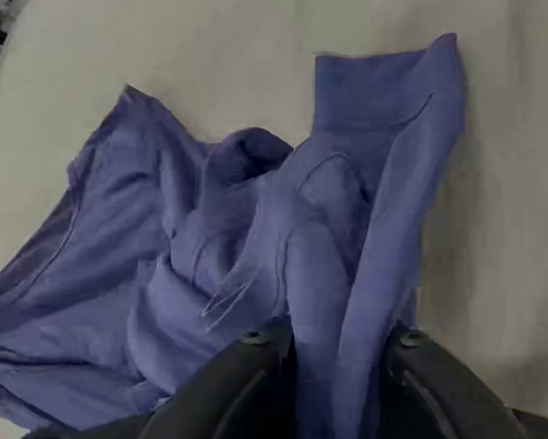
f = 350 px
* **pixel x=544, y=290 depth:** 12 centimetres
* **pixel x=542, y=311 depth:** 12 centimetres
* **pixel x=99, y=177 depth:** 22 centimetres
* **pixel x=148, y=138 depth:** 27 centimetres
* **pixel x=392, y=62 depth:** 13 centimetres
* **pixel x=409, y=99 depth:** 12 centimetres
